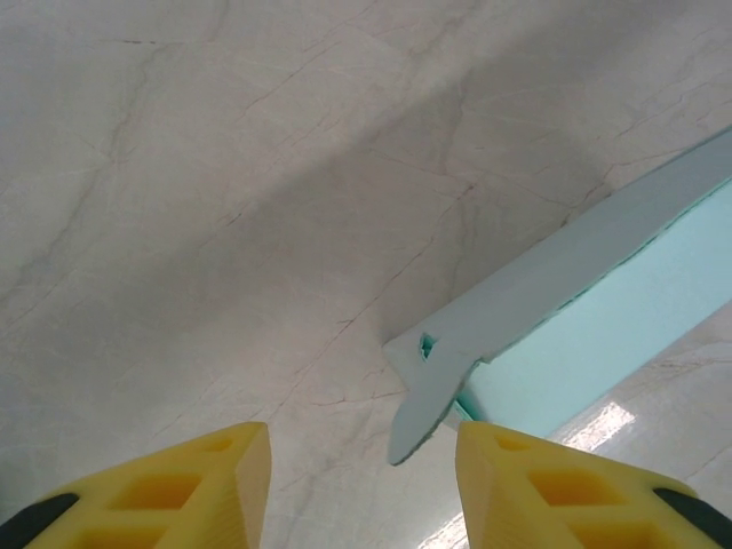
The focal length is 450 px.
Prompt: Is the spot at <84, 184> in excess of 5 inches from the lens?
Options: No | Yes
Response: Yes

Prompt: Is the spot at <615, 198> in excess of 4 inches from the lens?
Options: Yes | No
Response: Yes

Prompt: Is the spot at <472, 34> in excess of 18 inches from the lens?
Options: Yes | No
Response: No

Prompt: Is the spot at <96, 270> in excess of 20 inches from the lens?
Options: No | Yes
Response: No

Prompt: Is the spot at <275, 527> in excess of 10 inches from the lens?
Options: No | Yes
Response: No

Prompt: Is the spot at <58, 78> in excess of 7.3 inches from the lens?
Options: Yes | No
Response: Yes

